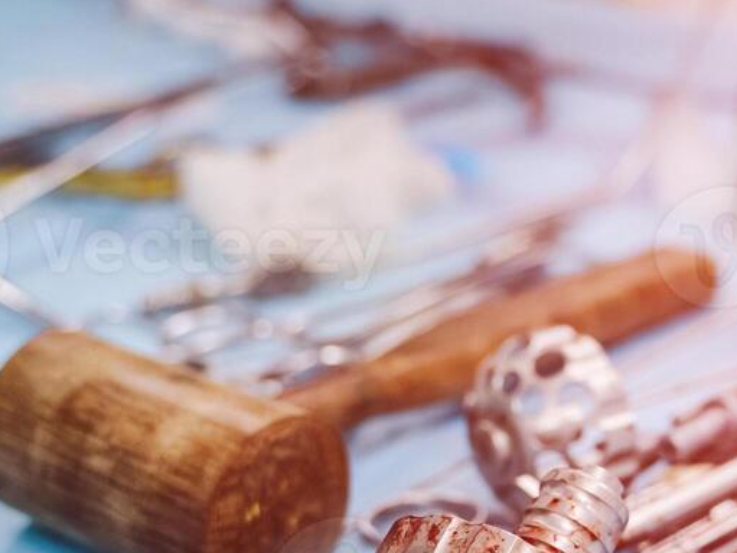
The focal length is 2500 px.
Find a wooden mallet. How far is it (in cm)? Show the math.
Position in the image: (256, 452)
Opposite edges: (7, 503), (707, 293)
Size in pixels = √((707 - 7)² + (503 - 293)²) = 731 px
Real size ≈ 19.8 cm
Distance from the camera = focal length · real size / size in pixels = 2500 · 19.8 / 731 = 67.7 cm
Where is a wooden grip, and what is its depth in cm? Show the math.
Position in the image: (502, 321)
Opposite edges: (294, 405), (710, 260)
Size in pixels = √((710 - 294)² + (405 - 260)²) = 441 px
Real size ≈ 13.8 cm
Distance from the camera = focal length · real size / size in pixels = 2500 · 13.8 / 441 = 78.2 cm
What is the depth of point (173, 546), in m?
0.662
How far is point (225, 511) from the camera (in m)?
0.654
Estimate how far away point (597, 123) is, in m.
1.026
